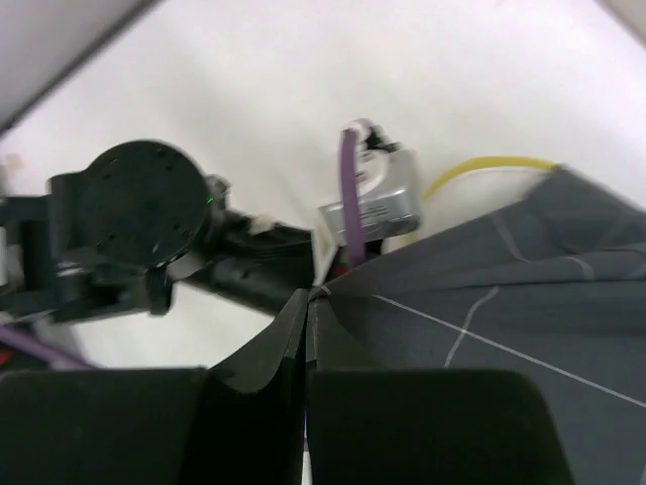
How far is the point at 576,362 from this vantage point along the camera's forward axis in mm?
315

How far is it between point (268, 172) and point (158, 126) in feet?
0.527

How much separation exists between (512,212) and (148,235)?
0.318 meters

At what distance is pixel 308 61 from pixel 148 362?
1.280 feet

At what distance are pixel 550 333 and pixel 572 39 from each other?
11.64 inches

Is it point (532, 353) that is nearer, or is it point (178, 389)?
point (178, 389)

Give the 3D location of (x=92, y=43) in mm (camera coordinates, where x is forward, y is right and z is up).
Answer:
(543, -325, 277)

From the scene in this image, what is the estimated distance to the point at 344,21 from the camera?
0.450 m

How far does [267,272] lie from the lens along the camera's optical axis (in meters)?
0.236

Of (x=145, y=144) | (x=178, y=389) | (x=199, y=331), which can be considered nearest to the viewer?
(x=178, y=389)

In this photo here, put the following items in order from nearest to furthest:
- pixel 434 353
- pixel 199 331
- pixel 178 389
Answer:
1. pixel 178 389
2. pixel 434 353
3. pixel 199 331

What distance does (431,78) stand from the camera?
42.0 cm

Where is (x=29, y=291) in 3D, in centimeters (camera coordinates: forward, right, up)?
(20.8, -15.8, -2.6)

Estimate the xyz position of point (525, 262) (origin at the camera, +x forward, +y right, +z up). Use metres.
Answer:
(0.339, 0.172, -0.016)

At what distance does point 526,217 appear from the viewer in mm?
364

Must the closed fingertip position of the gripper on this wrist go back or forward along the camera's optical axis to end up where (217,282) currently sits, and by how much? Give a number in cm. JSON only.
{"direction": "forward", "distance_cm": 8.6}

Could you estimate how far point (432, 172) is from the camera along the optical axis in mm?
406

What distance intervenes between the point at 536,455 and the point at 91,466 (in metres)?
0.032

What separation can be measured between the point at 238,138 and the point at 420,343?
1.003 feet

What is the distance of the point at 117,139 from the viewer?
0.496 meters

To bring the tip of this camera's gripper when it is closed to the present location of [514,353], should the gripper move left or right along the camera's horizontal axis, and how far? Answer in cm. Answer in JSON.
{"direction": "right", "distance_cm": 15.8}

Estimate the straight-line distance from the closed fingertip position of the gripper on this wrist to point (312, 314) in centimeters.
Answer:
3.6

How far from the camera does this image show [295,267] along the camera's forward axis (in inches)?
9.43

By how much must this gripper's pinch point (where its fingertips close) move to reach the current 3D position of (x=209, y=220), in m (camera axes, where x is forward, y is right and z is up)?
(0.037, -0.050, 0.030)

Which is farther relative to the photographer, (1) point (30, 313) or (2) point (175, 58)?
(2) point (175, 58)

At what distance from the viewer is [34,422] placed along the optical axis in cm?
3.0

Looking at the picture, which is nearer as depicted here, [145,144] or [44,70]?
[145,144]
